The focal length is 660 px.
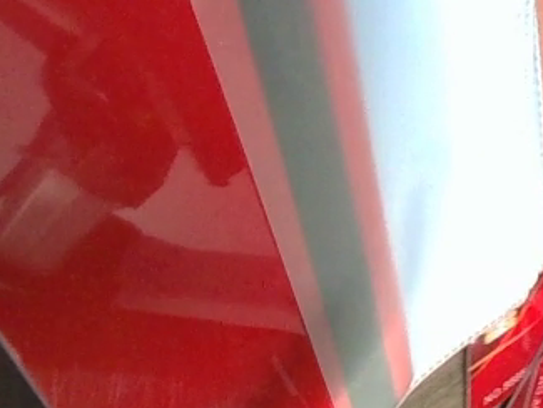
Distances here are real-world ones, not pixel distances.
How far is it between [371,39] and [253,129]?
0.072ft

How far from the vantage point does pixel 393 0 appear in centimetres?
8.9

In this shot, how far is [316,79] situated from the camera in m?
0.084

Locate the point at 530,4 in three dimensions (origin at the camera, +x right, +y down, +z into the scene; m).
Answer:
(0.044, -0.034, 0.107)

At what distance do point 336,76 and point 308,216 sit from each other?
0.019 m

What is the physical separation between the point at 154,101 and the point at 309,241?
29 mm

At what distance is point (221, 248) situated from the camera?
8.0 centimetres

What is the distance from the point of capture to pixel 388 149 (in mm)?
95

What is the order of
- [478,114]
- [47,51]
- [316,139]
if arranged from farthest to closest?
[478,114] → [316,139] → [47,51]

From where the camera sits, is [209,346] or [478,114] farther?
[478,114]

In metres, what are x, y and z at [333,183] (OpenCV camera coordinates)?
(0.009, -0.003, 0.090)

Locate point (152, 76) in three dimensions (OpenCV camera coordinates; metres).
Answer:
(-0.012, -0.013, 0.071)

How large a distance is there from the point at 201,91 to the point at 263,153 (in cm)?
1.1

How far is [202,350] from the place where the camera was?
0.265ft

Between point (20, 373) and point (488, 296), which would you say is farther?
point (488, 296)

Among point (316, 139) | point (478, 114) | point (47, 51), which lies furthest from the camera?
point (478, 114)

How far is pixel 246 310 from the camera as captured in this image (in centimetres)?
8.4

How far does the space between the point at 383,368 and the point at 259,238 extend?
0.126 feet

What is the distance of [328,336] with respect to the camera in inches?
3.78

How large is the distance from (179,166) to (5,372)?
0.036m

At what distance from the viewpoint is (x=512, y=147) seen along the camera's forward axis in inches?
4.52

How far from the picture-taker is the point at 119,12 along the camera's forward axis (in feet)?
0.221

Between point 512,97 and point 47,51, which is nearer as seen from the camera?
point 47,51
